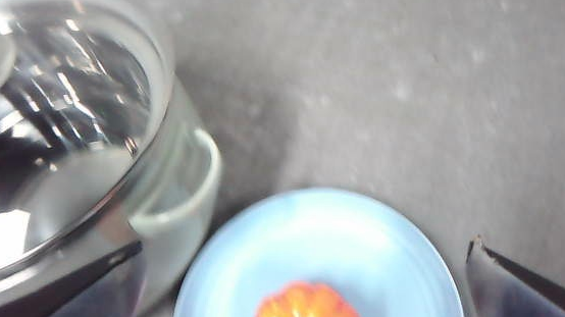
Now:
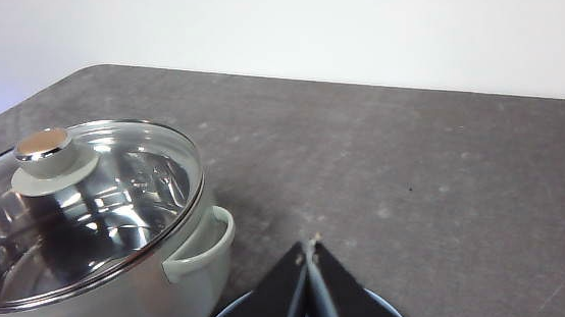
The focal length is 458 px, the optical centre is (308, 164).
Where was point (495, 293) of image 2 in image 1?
[537, 200]
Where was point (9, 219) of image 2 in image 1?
out of view
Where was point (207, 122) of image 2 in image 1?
out of view
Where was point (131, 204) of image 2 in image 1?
[78, 101]
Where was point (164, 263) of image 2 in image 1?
[133, 222]
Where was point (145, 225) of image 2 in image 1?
[103, 125]
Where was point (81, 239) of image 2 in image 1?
[22, 149]
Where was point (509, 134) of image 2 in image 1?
out of view
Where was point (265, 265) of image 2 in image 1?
[260, 167]
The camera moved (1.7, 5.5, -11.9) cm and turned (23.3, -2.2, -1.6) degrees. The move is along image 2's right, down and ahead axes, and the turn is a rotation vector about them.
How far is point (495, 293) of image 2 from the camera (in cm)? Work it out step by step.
Same point in image 1: (537, 200)
Lens distortion: small
Corrected for the turn = (537, 200) rotated by (-23.3, 2.2, 1.6) degrees = (588, 417)
Disparity in y = 417 − 293 = 124 px
Pixels from centre = 417 − 164 = 253 px
Depth = (focal length × move down − pixels from centre × move ahead) ÷ disparity = (458 × 5.5 − 253 × (-11.9)) ÷ 124 = (2519 − (-3010.7)) ÷ 124 = 5529.7 ÷ 124 = 44.6 cm
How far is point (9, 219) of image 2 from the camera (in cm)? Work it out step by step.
Same point in image 1: out of view, so can't triangulate
Depth by eye ≈ 43.0 cm
